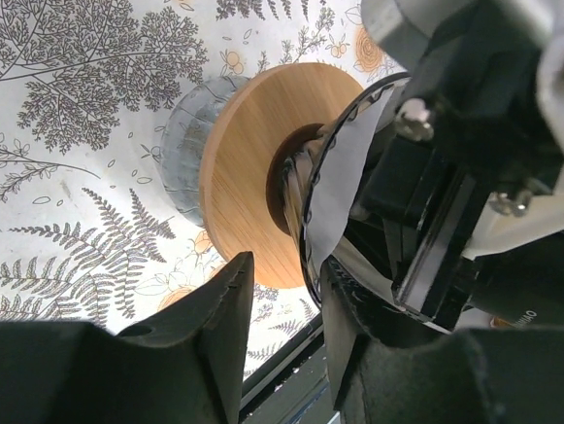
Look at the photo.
- How much distance separates the camera from pixel <265, 311>? Round it.
- 14 inches
- How much distance separates the camera from the filter at <342, 178>? Round it.
- 5 inches
- How much distance separates the camera from the collar at <259, 158>? Round it.
- 7 inches
- How much distance separates the camera from pixel <58, 39>? Round it.
- 8 inches
- How much distance separates the camera from pixel <21, 265>? Round it.
- 9 inches
- How much distance separates the camera from pixel <160, 37>? Round it.
- 9 inches
- How far do you reckon pixel <21, 265> is from the collar at <259, 158>? Round it.
- 6 inches
